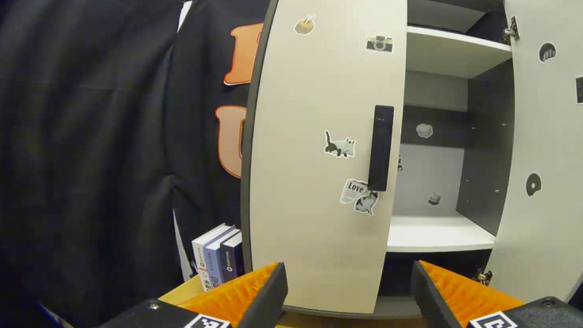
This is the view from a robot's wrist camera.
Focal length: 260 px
At what distance from the camera does the spot at pixel 164,45 appear?
[A] 359 centimetres
[B] 100 centimetres
[C] 189 centimetres
[B] 100 centimetres
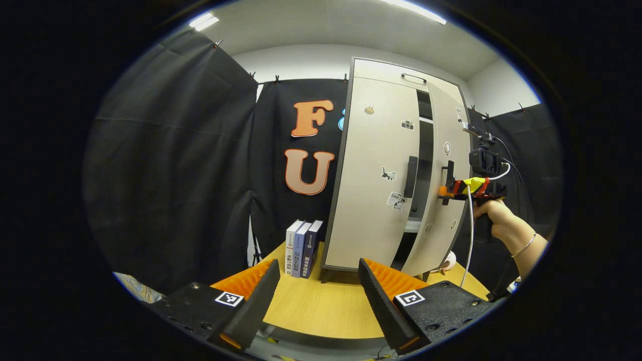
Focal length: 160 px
At what distance from the camera does the spot at pixel 374,94 appear?
[A] 13 centimetres
[B] 25 centimetres
[C] 96 centimetres
[D] 49 centimetres
[D] 49 centimetres
